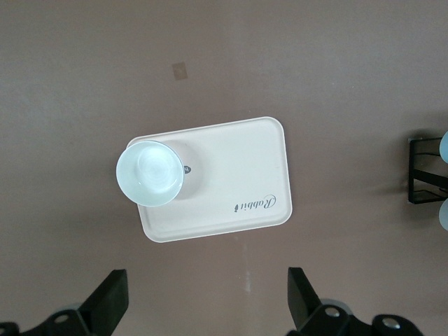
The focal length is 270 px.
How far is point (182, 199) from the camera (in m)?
0.548
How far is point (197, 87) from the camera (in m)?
0.506
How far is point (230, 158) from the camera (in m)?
0.533
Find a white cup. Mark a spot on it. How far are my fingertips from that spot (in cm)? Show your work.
Where the fingertips would meet: pixel (209, 273), depth ~ 16.4 cm
White cup: pixel (150, 168), depth ~ 51.8 cm
Forward = object depth - fingertip depth = 51.8 - 16.4 = 35.4 cm
Right of the fingertips ~ -13.5 cm
Down from the fingertips ~ -6.7 cm
Total distance = sqrt(forward**2 + right**2 + down**2) = sqrt(35.4**2 + (-13.5)**2 + (-6.7)**2) = 38.5 cm
